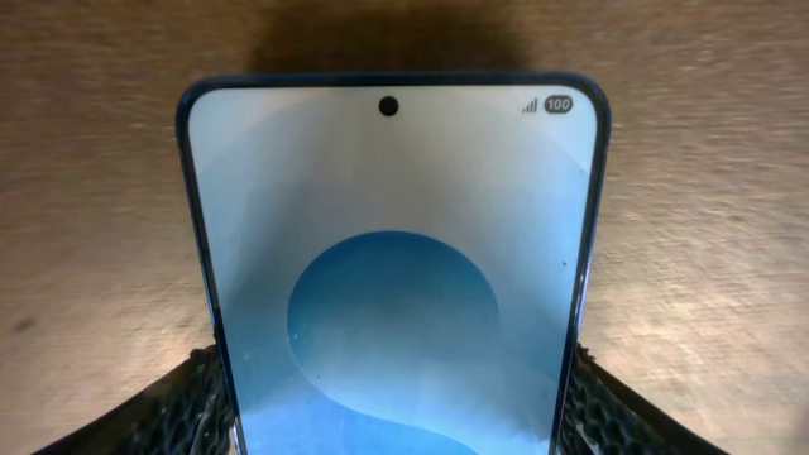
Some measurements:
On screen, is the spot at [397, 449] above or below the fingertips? below
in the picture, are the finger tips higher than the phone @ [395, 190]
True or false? false
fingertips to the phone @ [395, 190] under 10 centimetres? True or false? true
